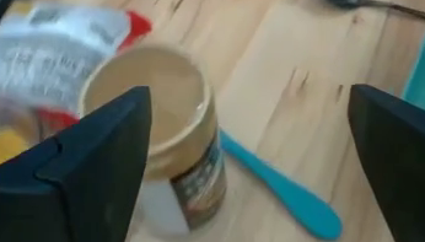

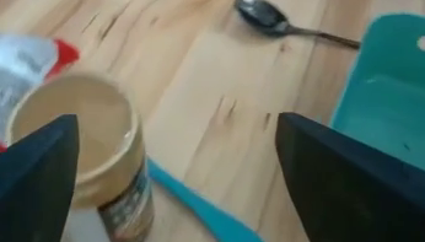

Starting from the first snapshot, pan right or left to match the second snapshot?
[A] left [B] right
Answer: [B] right
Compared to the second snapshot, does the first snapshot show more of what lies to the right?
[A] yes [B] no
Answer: [B] no
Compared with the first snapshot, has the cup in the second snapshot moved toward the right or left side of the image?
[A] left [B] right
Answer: [A] left
